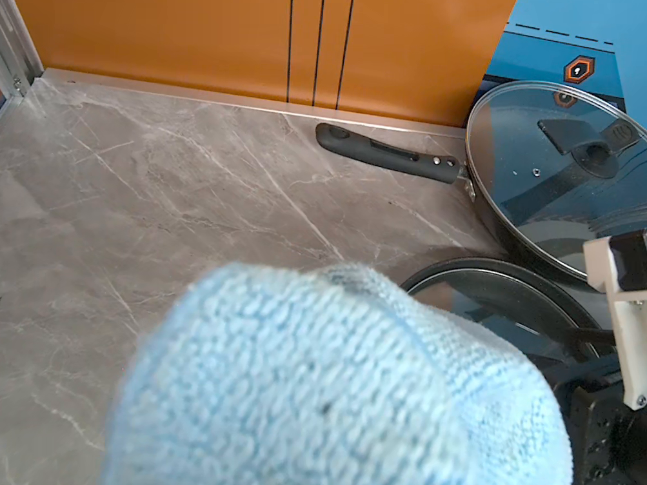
The distance between the lens and the spot at pixel x=37, y=384 is 415 millimeters.
The distance between the lens and the spot at pixel x=547, y=404 is 98 millimeters.
The distance between the lens and the spot at pixel x=190, y=471 is 77 millimeters.
